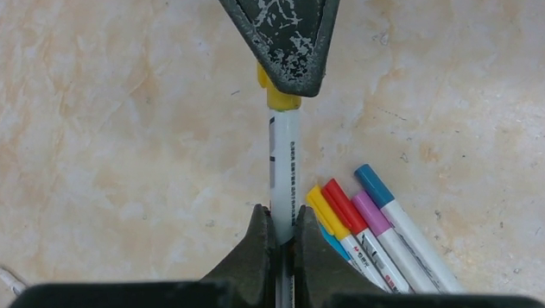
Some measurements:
1. Can you tell how far the pen at pixel column 283, row 164 is from the camera? No need to be exact. Answer in a sentence.
That's 12 centimeters.
2. distance from camera to the table at pixel column 89, row 134? No need to be exact. Answer in a sentence.
Its depth is about 35 centimeters.
3. which is nearer, the spot at pixel column 86, row 40 or the spot at pixel column 184, row 194
Answer in a sentence.
The spot at pixel column 184, row 194 is in front.
4. distance from camera to the spot at pixel column 269, row 268? No need to be exact. Tell me briefly.
9 centimeters from the camera.
5. What depth would a depth sensor at the camera report for the spot at pixel column 395, row 282? No need to be exact. Answer in a sentence.
The depth is 23 centimeters.
